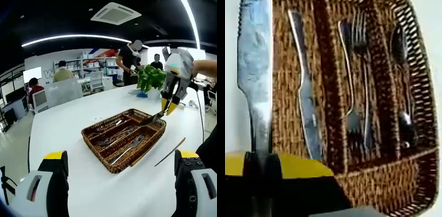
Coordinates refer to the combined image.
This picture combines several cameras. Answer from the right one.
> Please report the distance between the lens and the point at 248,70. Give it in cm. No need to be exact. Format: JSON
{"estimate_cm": 11}
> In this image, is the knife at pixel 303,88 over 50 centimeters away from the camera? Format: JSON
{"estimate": false}
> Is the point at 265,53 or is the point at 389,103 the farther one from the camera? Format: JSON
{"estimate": "point at 389,103"}
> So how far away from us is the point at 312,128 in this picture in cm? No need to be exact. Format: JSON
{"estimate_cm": 30}
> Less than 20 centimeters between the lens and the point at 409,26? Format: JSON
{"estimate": false}
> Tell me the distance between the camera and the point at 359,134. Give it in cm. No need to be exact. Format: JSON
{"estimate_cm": 33}
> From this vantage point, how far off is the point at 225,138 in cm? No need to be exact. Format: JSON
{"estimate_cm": 26}
